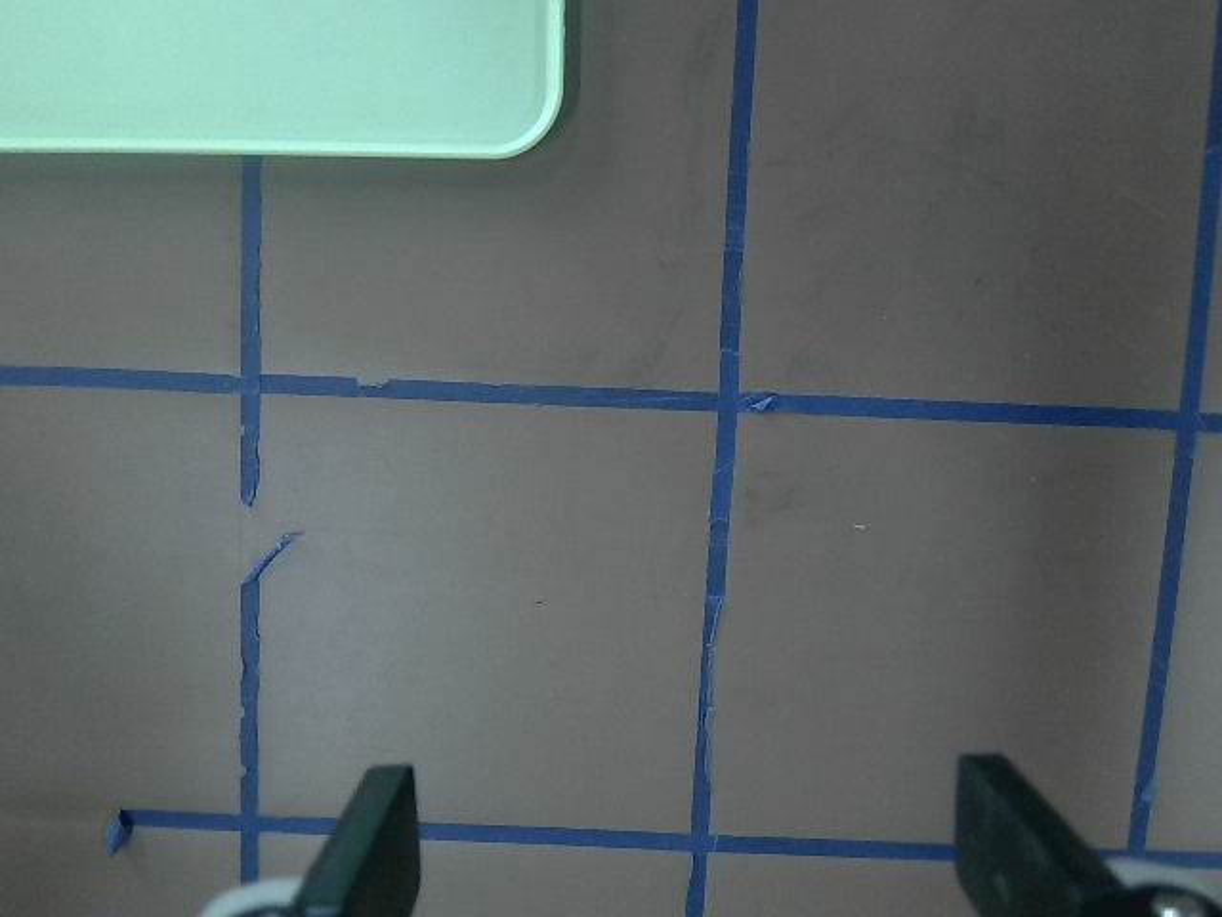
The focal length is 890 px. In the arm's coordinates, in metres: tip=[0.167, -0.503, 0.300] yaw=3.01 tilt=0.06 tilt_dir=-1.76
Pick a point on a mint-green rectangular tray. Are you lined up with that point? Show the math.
Mint-green rectangular tray: pixel (298, 77)
Spot straight below the gripper: (641, 547)
Gap right in the picture ≈ -0.165 m
Gap up in the picture ≈ 0.237 m
Picture right, in the arm's axes = (cos(yaw), sin(yaw)) = (cos(3.01), sin(3.01)) = (-0.991, 0.131)
Picture up, in the arm's axes = (-sin(yaw), cos(yaw)) = (-0.131, -0.991)
Move = gap right · picture right + gap up · picture up = -0.165 · (-0.991, 0.131) + 0.237 · (-0.131, -0.991) = (0.132, -0.256) m
Target = tip + move = (0.167, -0.503) + (0.132, -0.256) = (0.299, -0.759) m
Length of the move = √(0.132² + (-0.256)²) = 0.288 m
Lined up (within 0.02 m)? 0.288 ≥ 0.02, so no
